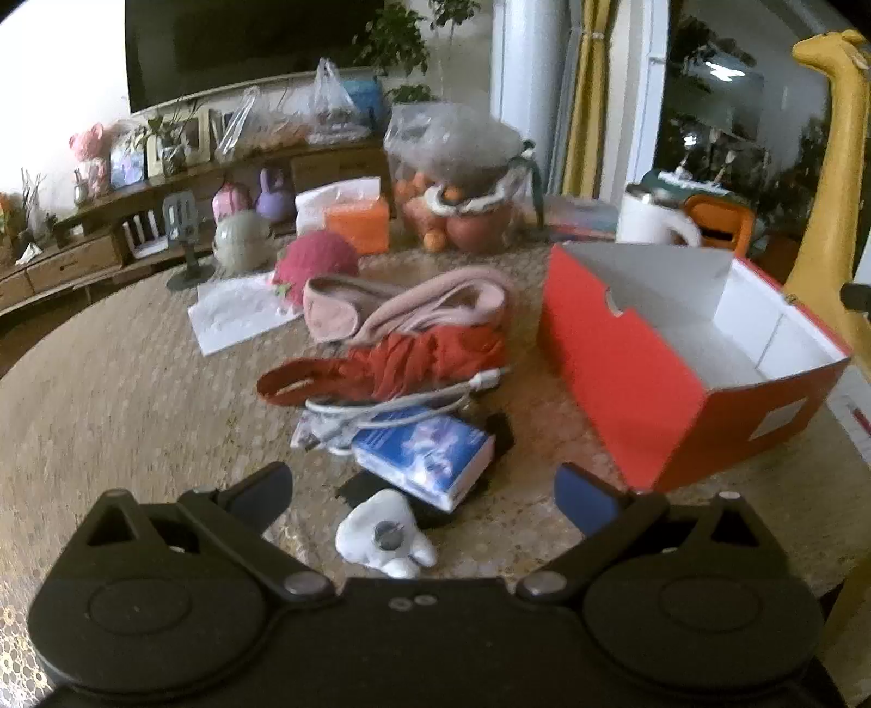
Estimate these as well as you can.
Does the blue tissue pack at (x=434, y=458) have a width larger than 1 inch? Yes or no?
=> yes
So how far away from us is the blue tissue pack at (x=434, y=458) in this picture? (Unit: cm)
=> The depth is 23.2 centimetres.
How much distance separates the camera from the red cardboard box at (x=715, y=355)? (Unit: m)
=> 0.391 metres or so.
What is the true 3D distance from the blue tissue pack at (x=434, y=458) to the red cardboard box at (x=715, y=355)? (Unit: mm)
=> ~377 millimetres
